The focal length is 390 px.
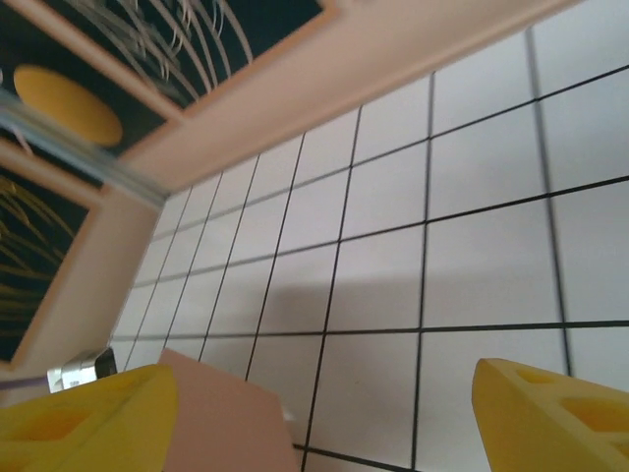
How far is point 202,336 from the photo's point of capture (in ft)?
1.658

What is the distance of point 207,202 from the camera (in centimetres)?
68.1

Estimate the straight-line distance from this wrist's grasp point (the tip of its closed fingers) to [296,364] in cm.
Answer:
29.9

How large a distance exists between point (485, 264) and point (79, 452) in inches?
11.54

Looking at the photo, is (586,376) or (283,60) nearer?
(586,376)

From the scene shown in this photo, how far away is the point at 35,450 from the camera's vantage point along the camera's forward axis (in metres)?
0.058

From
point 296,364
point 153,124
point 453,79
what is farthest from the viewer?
point 153,124

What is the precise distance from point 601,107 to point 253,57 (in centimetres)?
39.9

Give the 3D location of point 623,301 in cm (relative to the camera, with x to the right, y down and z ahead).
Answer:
(18.6, 3.7, 23.1)

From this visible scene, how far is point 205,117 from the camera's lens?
634 millimetres

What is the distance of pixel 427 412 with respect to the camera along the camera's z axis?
27.7cm

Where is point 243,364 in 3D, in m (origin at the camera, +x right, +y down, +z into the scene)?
(-0.079, 0.138, 0.430)

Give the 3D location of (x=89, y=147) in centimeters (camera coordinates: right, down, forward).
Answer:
(-44.6, -18.5, 76.6)

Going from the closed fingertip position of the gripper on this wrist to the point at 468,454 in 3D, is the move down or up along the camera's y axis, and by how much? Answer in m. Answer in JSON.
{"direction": "down", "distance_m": 0.104}

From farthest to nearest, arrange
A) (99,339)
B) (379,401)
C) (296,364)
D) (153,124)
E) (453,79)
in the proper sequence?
(99,339) → (153,124) → (453,79) → (296,364) → (379,401)

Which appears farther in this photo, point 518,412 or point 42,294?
point 42,294

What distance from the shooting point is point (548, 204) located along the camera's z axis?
0.942 ft

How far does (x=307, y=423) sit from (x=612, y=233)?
27.5 cm

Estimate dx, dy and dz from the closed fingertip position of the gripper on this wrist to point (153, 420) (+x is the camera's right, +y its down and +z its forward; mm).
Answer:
(-37, 4, -10)

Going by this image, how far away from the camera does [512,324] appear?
0.266 meters

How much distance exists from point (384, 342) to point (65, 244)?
2.217 ft

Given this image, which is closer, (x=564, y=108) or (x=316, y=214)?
(x=564, y=108)

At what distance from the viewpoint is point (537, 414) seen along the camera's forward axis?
2.65 inches

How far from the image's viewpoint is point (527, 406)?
0.231ft

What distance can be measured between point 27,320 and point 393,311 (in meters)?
0.663

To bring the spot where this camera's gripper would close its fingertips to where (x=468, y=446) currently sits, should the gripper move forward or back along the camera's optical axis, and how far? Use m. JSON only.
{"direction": "forward", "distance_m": 0.157}

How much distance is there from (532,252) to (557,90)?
150mm
